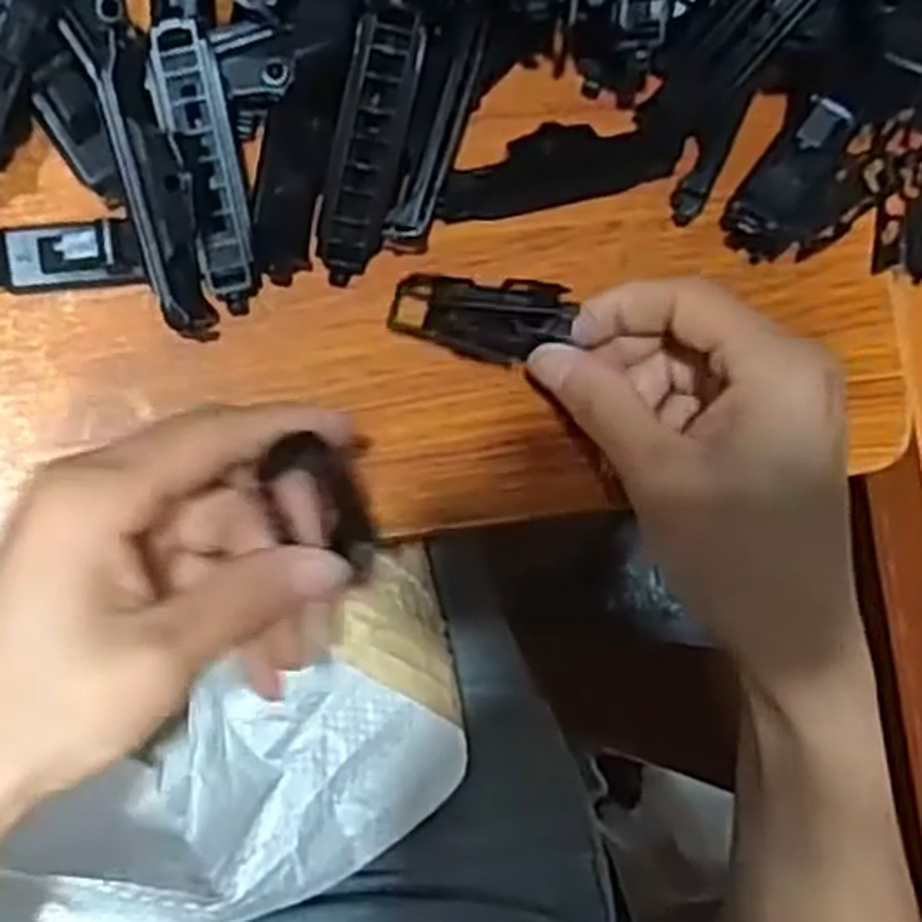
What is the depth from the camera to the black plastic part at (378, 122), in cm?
31.6
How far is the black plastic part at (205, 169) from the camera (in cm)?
31.5
